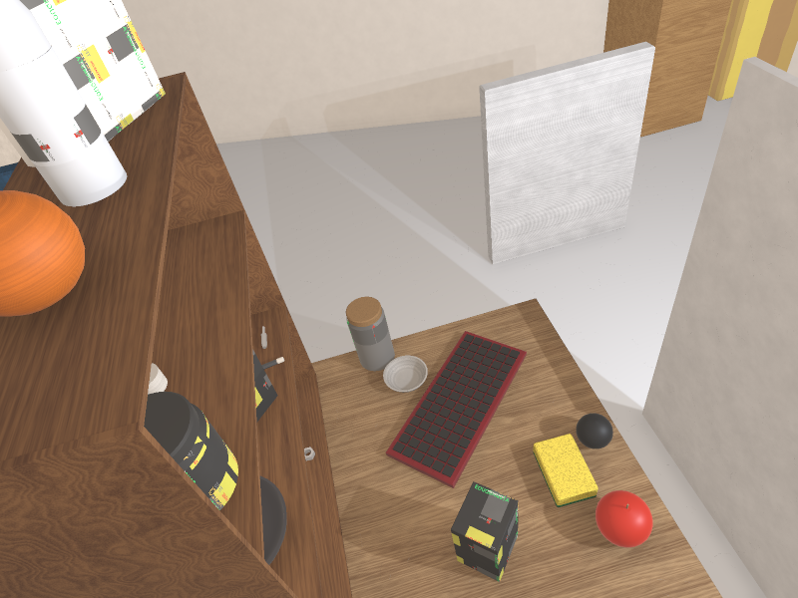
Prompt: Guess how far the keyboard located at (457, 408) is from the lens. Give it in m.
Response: 0.966 m

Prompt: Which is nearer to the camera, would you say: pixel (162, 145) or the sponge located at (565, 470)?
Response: Pixel (162, 145)

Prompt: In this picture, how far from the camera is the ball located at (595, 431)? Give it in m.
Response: 0.856 m

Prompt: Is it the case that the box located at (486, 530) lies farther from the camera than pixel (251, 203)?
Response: No

